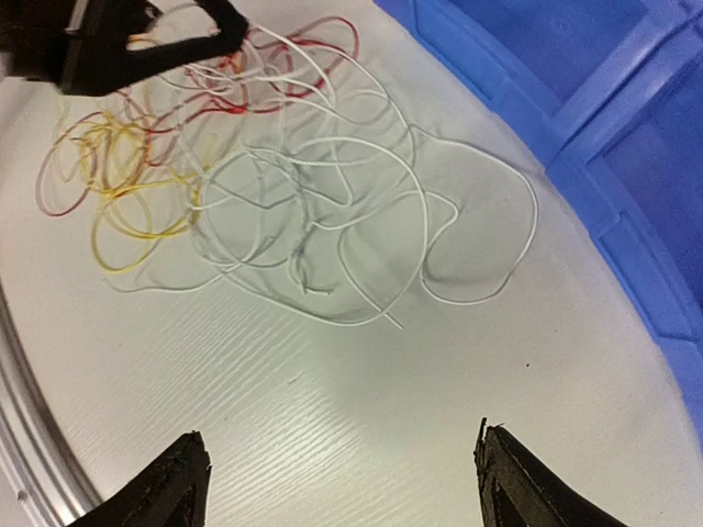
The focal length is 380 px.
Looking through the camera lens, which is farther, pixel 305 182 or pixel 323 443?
pixel 305 182

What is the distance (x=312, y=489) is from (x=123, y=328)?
0.157m

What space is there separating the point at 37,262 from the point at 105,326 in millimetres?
101

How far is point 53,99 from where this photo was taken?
0.269 meters

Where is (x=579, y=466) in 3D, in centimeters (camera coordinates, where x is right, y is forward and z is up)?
(13.6, 16.8, -11.7)

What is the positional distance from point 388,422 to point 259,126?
0.629ft

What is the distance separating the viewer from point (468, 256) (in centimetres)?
19.6

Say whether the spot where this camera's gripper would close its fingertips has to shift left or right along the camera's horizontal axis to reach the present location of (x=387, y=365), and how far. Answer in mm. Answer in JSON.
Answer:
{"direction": "right", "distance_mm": 23}

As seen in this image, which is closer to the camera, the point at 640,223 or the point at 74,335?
the point at 640,223

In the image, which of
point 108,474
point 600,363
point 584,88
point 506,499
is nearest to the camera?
point 506,499

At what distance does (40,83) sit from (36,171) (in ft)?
0.387

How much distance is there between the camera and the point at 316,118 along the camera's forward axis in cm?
22.1

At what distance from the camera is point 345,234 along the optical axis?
0.680 ft

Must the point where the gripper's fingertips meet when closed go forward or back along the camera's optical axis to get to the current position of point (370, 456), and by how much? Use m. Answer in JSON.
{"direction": "forward", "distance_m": 0.094}

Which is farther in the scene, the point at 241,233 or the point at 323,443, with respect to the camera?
the point at 241,233

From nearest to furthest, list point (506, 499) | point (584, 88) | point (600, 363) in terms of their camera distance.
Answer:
point (506, 499) < point (584, 88) < point (600, 363)

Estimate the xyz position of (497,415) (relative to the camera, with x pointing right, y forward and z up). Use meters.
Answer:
(0.082, 0.181, -0.081)

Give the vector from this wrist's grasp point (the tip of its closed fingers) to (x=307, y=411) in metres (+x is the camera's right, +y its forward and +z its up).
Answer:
(-0.020, 0.103, -0.028)

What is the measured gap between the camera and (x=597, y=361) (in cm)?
17.6

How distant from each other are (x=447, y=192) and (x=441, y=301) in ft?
0.198

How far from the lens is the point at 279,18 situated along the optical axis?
23.9 cm

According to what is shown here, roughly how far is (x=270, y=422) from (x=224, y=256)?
0.100 meters

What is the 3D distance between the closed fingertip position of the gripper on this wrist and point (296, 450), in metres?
0.116

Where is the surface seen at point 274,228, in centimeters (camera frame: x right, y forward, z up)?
(-4.0, 21.4, 2.0)

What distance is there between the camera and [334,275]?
0.205 m

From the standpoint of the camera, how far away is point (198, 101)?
23.7cm

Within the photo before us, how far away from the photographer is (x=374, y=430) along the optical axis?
0.189 metres
